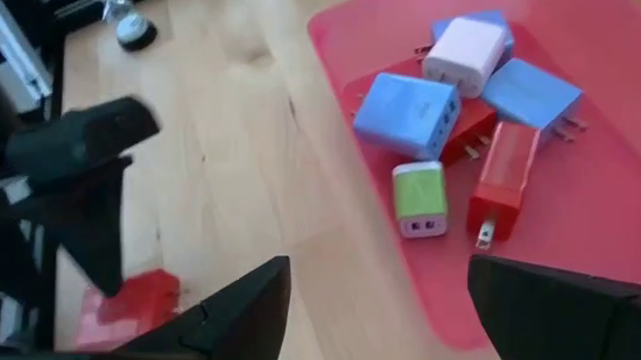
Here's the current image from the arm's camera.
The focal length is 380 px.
| required lateral move for the red tray at <631, 199> | Right |
